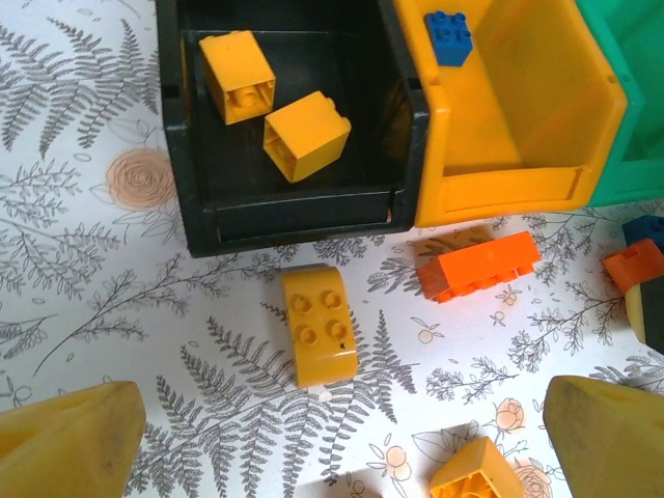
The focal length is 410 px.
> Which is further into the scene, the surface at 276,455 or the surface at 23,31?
the surface at 23,31
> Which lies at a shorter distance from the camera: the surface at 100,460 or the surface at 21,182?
the surface at 100,460
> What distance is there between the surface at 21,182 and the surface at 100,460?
approximately 8.1 inches
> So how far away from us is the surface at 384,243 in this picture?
approximately 9.9 inches
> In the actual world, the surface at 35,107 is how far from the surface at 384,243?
approximately 8.8 inches
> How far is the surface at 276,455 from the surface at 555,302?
approximately 7.8 inches
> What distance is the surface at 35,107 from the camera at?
approximately 9.3 inches
